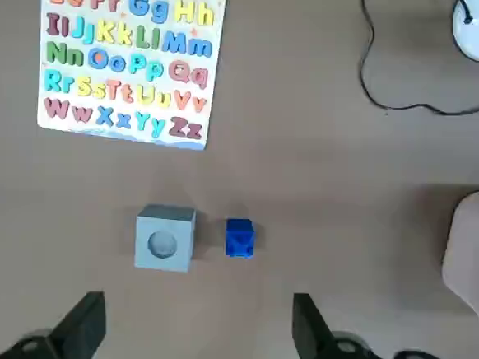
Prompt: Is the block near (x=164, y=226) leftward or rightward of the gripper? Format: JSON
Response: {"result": "left"}

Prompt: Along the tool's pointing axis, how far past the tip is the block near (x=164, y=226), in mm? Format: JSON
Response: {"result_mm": 364}

